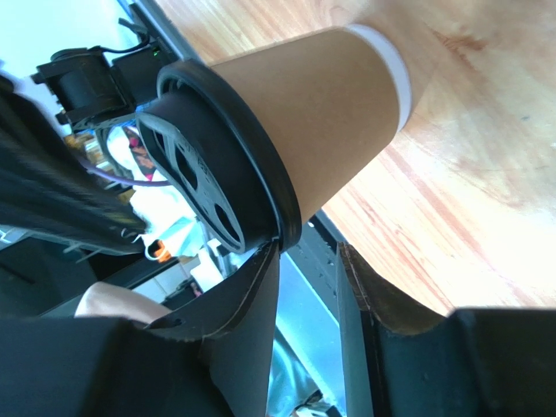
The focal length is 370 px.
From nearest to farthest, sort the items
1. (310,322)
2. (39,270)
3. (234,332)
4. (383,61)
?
(234,332) → (383,61) → (310,322) → (39,270)

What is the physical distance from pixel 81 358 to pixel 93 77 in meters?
0.488

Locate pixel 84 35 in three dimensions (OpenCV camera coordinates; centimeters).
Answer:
(-37.0, -33.4, 74.4)

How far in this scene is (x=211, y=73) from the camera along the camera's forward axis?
0.420 feet

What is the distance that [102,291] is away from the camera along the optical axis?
1.044 metres

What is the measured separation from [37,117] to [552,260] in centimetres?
22.6

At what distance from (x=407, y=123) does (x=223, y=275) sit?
0.892 meters

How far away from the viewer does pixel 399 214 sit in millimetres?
232

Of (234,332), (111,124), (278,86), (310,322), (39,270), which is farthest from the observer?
(39,270)

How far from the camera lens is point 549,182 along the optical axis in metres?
0.133

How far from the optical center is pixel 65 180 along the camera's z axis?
131 millimetres

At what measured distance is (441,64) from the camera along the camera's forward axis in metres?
0.150

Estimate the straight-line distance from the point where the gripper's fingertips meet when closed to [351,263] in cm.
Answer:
3.7

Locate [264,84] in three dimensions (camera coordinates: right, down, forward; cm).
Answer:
(-0.4, -4.3, 13.1)

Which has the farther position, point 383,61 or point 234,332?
point 383,61

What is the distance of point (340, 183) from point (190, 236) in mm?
1376

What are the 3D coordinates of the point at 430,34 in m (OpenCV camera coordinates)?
(0.062, -0.071, 0.147)

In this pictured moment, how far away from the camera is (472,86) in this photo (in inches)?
5.58

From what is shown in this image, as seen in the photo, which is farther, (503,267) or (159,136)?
(503,267)

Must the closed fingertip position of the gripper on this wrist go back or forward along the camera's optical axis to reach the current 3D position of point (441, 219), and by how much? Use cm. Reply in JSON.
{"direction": "forward", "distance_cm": 4.9}

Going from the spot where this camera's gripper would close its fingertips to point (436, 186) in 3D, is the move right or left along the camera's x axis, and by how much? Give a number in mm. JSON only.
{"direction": "right", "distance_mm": 71}

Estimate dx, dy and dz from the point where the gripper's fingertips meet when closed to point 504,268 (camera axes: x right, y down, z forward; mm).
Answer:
(100, 13, 26)

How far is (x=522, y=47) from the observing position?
0.389 ft

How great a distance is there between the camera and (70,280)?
4545 mm

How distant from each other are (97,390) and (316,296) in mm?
452

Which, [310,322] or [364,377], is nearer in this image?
[364,377]

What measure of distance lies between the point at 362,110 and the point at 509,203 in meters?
0.077
